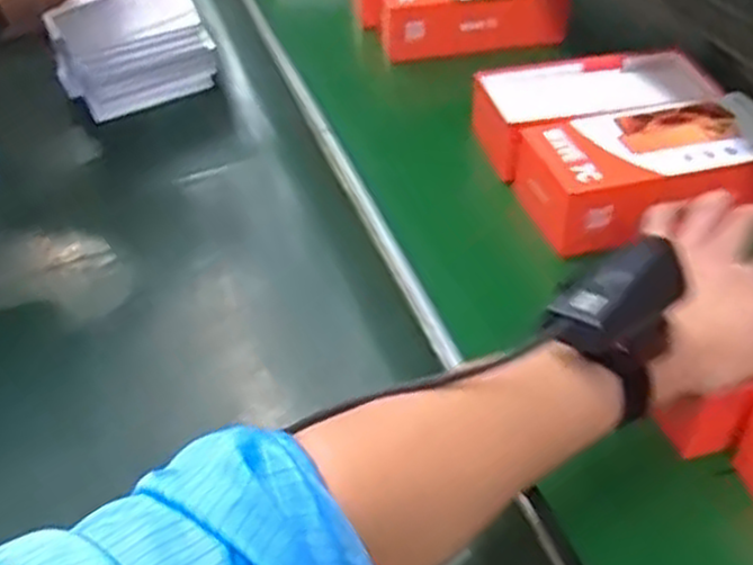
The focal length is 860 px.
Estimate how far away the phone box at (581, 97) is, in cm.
70.4
